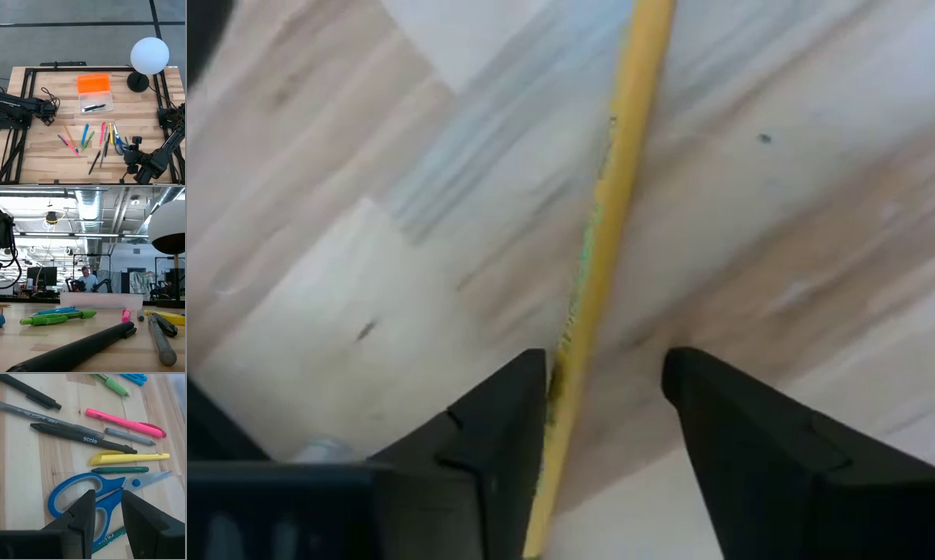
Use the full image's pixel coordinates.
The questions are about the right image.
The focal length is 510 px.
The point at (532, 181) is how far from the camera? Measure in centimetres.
9.1 centimetres
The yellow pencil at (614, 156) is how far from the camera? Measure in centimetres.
8.6 centimetres
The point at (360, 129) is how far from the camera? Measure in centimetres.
9.2 centimetres
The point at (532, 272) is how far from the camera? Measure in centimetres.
9.7 centimetres
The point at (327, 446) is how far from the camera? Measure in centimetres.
11.8 centimetres
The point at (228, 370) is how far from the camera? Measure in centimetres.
11.5 centimetres
